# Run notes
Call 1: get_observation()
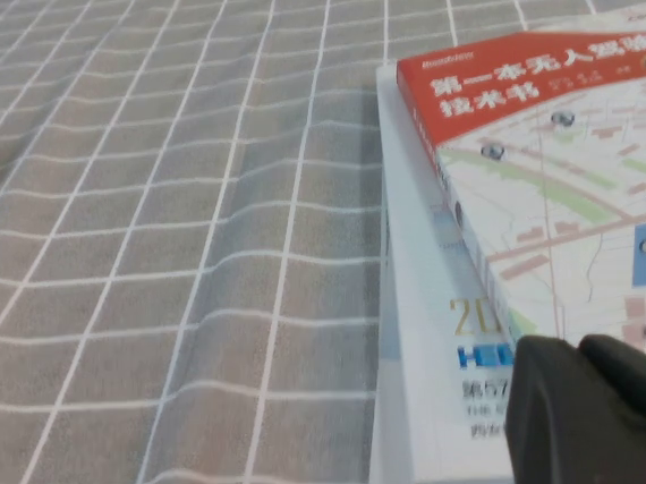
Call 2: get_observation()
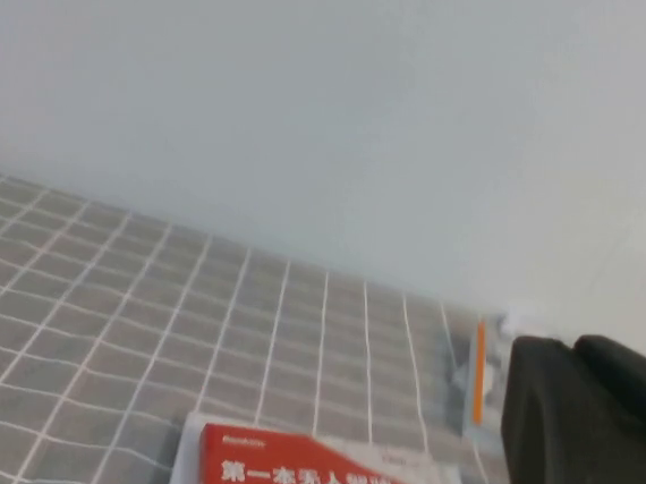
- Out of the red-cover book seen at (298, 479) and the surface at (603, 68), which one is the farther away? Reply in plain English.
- Probably the surface at (603, 68).
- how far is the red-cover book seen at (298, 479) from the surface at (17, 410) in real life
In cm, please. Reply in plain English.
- I get 20.7 cm.
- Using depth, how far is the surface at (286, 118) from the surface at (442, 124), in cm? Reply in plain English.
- I'd say 16.4 cm.
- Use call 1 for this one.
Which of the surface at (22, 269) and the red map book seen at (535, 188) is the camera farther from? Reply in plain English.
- Probably the surface at (22, 269).
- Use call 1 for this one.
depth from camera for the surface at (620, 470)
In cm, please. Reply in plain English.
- Its depth is about 7.1 cm.
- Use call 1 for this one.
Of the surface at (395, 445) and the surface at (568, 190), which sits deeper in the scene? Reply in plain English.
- I'd go with the surface at (568, 190).
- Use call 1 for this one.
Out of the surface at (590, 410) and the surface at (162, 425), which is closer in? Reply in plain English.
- Should be the surface at (590, 410).
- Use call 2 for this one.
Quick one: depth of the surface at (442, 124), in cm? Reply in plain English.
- About 72.8 cm from the camera.
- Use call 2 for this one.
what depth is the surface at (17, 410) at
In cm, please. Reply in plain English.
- 48.8 cm.
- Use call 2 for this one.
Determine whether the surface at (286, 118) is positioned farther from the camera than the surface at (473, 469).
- Yep
